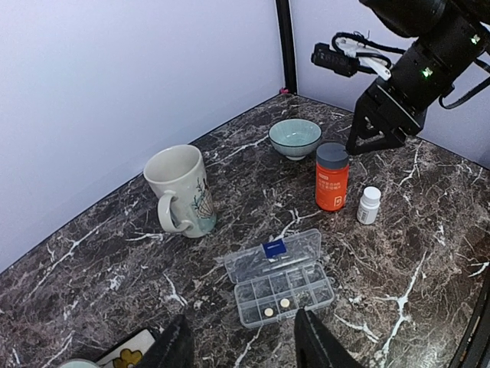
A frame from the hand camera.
Of two statements, 'the white bottle at (x=370, y=201) is left of the centre' and 'the white bottle at (x=370, y=201) is right of the centre', which is true, the second or the first? Answer in JSON. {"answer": "the second"}
If you faced the camera, which of your ears, left or right, would be farther from the orange bottle at (x=332, y=156)? Answer in JSON. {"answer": "right"}
With 12 o'clock as straight ahead, which is closer to the direction of the white bottle at (x=370, y=201) for a viewer in front of the camera looking back at it: 3 o'clock or 9 o'clock? Answer in JSON. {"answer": "9 o'clock"}
